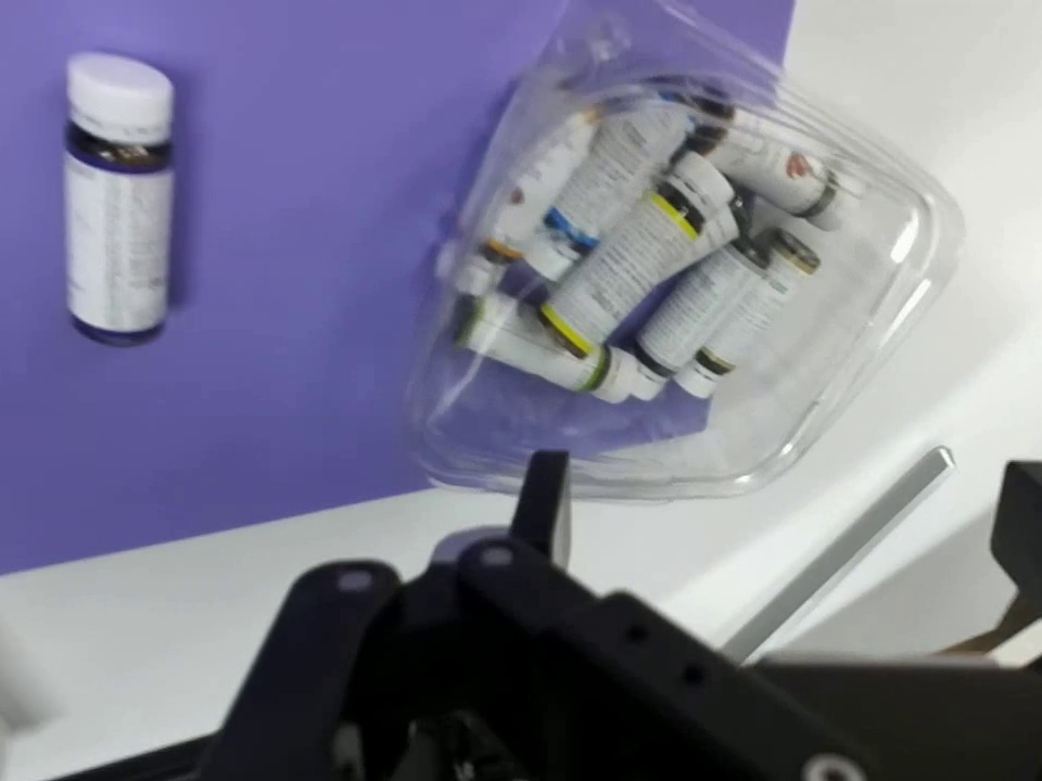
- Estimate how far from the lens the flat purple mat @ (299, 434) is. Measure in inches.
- 12.4in.
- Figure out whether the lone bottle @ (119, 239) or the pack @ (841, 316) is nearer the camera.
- The lone bottle.
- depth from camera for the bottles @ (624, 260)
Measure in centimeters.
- 26.6cm.
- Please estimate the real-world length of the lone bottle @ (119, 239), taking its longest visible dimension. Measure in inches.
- 3.1in.
